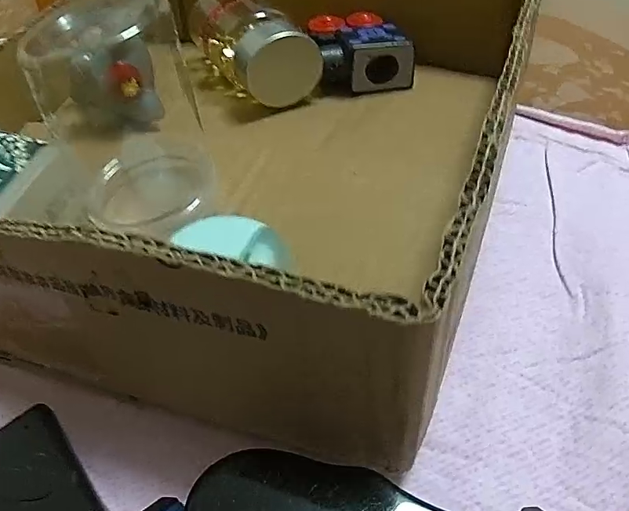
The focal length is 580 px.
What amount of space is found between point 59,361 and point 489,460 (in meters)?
0.143

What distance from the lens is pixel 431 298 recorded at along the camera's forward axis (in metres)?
0.111

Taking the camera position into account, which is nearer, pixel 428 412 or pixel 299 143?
pixel 428 412

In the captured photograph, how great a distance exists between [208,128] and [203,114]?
1.6cm

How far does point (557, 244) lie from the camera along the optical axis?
0.751ft

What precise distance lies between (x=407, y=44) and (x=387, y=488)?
0.726 feet

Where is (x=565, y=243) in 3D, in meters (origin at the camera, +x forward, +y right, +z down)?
(0.229, 0.104, -0.008)

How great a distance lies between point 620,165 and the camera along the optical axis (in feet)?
0.875

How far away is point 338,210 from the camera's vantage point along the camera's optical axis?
0.745 feet

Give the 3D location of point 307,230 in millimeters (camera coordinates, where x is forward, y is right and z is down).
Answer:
(220, -3, -9)

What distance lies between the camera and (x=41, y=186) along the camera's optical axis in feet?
0.650

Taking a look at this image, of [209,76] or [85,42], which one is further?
[209,76]

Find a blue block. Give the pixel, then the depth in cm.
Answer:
[362, 52], 27.4 cm

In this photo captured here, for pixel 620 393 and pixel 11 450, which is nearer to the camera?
pixel 11 450

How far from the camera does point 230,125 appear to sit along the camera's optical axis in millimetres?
278

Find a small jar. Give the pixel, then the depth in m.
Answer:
[254,46], 0.258 m

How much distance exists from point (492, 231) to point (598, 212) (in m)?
0.055

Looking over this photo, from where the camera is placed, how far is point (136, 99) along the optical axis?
6.59 inches

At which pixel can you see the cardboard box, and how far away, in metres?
[292,339], 0.124 metres

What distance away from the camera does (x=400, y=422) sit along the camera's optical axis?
0.134 m
